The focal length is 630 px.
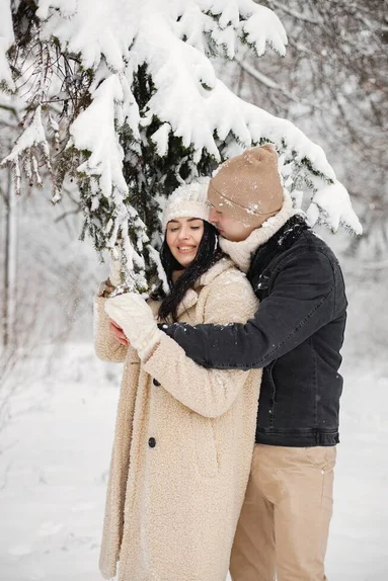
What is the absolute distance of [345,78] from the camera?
10435 mm

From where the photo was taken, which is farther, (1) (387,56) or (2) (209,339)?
(1) (387,56)

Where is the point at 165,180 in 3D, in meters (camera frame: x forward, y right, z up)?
(3.22, -0.15, 0.56)

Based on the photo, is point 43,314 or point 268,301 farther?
point 43,314

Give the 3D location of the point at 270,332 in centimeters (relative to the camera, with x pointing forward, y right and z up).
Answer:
(239, 29, -16)

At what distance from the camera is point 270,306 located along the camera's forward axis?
2419 mm

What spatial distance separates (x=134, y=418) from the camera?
2.72m

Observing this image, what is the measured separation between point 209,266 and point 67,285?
31.5 ft

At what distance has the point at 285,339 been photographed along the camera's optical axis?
245cm

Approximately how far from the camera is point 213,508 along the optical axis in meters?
2.56

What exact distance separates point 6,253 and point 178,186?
957cm

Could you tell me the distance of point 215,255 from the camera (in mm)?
2809

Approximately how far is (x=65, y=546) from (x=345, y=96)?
841cm

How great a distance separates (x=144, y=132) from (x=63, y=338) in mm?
5836

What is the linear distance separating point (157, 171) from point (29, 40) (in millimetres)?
908

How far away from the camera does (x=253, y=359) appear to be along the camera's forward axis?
2.38 metres

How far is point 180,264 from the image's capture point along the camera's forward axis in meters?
2.93

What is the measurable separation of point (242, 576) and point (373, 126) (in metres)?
9.98

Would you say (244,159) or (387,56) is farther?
(387,56)

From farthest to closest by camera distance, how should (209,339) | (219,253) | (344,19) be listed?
1. (344,19)
2. (219,253)
3. (209,339)

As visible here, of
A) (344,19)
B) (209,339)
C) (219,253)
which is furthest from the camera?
(344,19)

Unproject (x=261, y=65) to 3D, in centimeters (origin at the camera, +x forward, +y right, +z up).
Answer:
(1017, 110, 365)

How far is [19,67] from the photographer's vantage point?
329cm
